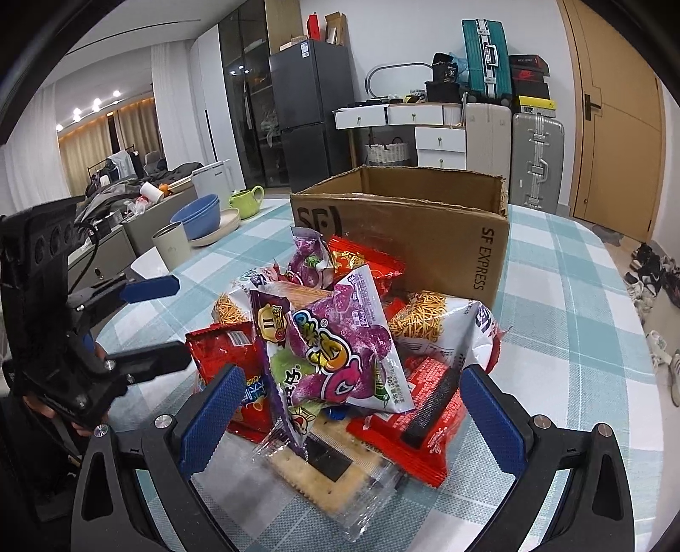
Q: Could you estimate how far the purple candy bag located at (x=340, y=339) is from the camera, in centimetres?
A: 11.9
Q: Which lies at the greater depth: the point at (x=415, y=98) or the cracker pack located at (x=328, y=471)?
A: point at (x=415, y=98)
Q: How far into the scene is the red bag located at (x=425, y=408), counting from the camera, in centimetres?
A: 13.3
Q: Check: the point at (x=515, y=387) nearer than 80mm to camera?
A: No
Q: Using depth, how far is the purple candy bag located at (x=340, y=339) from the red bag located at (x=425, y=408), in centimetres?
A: 6.5
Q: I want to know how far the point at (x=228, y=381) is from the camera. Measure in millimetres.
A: 91
